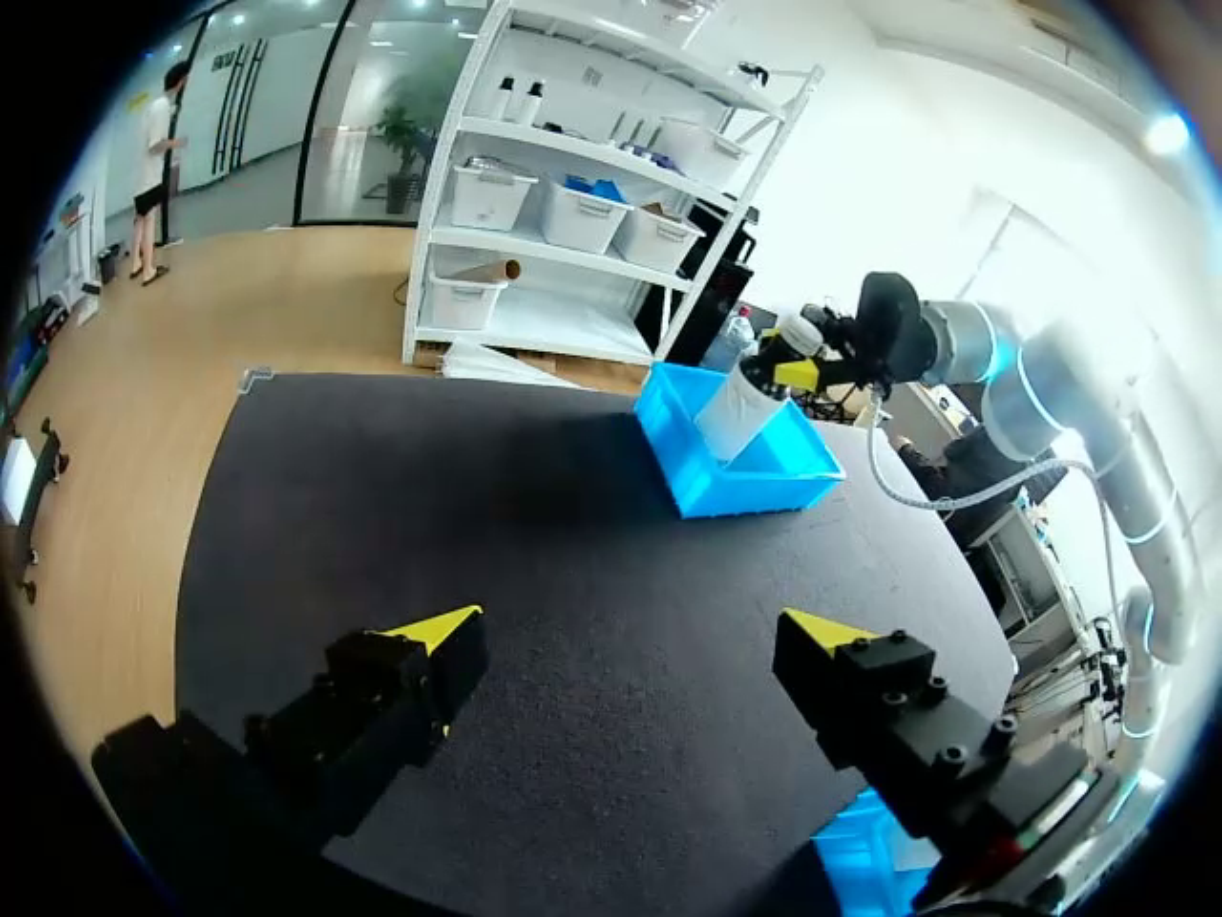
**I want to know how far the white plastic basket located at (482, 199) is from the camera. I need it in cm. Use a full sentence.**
In camera coordinates, the white plastic basket located at (482, 199) has a depth of 105.7 cm.

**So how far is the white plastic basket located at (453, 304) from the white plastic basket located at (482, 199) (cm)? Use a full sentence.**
Going straight from the white plastic basket located at (453, 304) to the white plastic basket located at (482, 199) covers 41.5 cm.

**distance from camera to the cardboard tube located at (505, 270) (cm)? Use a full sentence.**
In camera coordinates, the cardboard tube located at (505, 270) has a depth of 125.7 cm.

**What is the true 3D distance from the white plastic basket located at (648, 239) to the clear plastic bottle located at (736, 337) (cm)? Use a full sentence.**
Going straight from the white plastic basket located at (648, 239) to the clear plastic bottle located at (736, 337) covers 78.4 cm.

